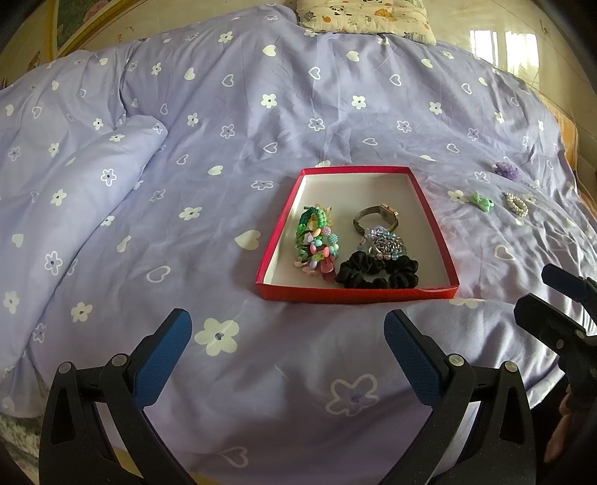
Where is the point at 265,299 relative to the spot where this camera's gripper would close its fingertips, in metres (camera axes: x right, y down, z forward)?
(-0.024, 0.023, 0.115)

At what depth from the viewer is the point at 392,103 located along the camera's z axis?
512 millimetres

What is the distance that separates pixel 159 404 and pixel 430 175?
0.549 m

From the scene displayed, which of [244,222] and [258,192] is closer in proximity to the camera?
[244,222]

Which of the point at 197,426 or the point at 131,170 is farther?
the point at 131,170

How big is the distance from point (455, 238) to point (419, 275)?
104mm

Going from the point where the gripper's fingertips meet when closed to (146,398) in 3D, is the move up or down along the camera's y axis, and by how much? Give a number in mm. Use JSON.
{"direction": "down", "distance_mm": 17}

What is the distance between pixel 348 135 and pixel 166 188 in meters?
0.461

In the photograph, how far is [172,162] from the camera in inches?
21.77

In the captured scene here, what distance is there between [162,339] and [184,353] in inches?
5.48

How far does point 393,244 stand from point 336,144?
14.29 inches

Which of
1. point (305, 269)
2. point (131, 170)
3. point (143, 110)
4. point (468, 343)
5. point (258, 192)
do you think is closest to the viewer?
point (468, 343)

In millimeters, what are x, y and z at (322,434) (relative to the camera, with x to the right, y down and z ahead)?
(26, 141, 128)

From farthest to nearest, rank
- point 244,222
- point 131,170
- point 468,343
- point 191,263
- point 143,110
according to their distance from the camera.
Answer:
point 143,110 → point 131,170 → point 244,222 → point 191,263 → point 468,343

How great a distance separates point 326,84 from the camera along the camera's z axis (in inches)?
19.45

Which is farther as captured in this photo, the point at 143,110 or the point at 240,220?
the point at 143,110

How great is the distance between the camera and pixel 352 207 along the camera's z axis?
355 mm

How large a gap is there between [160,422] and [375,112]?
0.740 m

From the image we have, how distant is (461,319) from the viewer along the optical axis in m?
0.150

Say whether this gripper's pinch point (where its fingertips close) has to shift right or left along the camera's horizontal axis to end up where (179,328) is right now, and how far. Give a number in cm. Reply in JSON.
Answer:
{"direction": "left", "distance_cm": 4.7}

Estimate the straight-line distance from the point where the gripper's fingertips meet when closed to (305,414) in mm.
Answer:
95

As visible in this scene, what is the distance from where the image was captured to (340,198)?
1.248 ft

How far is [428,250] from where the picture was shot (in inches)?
9.92

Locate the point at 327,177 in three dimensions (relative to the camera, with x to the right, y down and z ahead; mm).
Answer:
(77, -132, 432)

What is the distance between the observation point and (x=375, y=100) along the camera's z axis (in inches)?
20.22

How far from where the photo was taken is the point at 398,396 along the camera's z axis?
0.133m

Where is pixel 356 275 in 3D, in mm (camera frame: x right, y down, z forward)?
(71, 31, 231)
